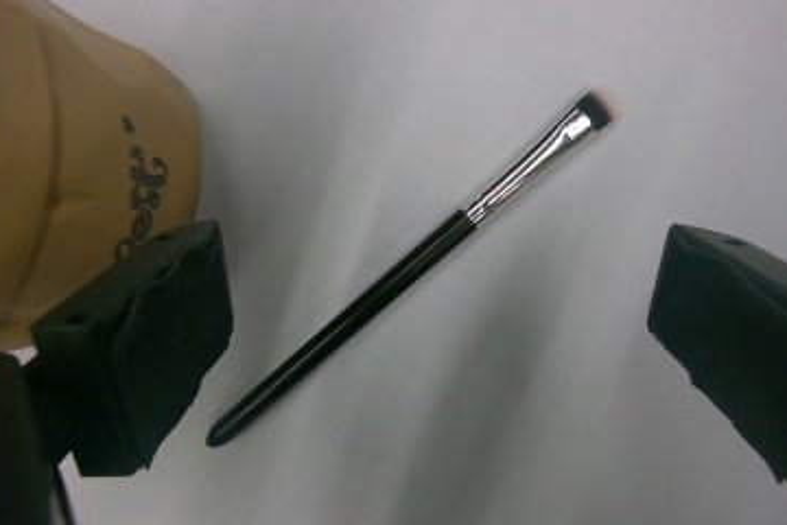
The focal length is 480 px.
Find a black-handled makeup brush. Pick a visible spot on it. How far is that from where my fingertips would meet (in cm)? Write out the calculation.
Where the fingertips would meet: pixel (449, 271), depth ≈ 11.2 cm
Black-handled makeup brush: pixel (589, 117), depth ≈ 12.8 cm
Ahead = object depth - fingertip depth = 12.8 - 11.2 = 1.6 cm
Right of the fingertips ≈ 4.0 cm
Down from the fingertips ≈ -4.1 cm
Straight-line distance = sqrt(ahead^2 + right^2 + down^2) = sqrt(1.6^2 + 4.0^2 + (-4.1)^2) = 5.9 cm
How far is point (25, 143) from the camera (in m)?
0.075
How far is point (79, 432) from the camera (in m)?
0.064
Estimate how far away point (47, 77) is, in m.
0.079
